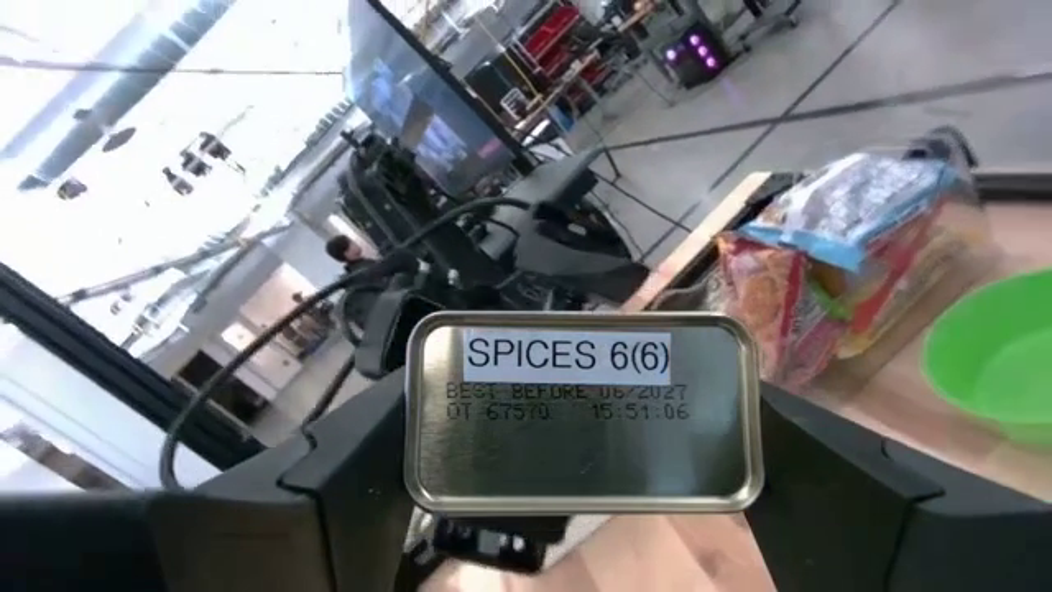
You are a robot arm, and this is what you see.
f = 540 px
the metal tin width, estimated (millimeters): 33
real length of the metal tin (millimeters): 57
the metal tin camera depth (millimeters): 87
